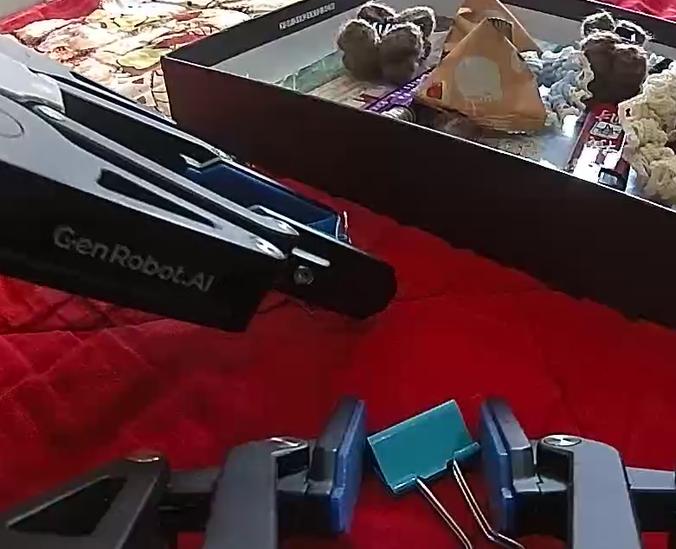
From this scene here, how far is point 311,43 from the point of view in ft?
1.180

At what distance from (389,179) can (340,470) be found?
0.147 meters

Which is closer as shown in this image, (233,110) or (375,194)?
(375,194)

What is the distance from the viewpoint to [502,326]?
0.196m

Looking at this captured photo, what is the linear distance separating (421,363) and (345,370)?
22mm

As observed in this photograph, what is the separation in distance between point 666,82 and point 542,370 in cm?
13.5

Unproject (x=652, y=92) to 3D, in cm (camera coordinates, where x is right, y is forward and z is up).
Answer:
(12.2, 22.5, 7.2)

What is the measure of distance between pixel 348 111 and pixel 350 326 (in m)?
0.079

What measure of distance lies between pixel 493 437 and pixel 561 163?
0.177 meters

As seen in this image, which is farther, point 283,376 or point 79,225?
point 283,376

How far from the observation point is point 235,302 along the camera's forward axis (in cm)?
13.0

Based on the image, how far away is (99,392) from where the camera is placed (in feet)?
0.600

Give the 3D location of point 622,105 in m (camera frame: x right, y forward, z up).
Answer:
(0.113, 0.234, 0.068)

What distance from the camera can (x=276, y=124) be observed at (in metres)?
0.256

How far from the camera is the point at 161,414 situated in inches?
6.92

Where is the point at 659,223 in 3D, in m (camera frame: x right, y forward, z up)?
(0.093, 0.171, 0.015)

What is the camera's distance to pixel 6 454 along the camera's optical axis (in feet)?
0.533

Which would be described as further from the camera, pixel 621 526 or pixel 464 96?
pixel 464 96

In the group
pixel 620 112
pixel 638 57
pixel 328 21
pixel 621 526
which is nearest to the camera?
pixel 621 526

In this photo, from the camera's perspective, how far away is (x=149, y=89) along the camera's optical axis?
0.351 m

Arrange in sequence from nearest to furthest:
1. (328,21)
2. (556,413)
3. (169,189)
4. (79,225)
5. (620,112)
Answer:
(79,225), (169,189), (556,413), (620,112), (328,21)

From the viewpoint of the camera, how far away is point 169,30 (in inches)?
17.18

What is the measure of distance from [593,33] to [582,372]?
0.185 metres
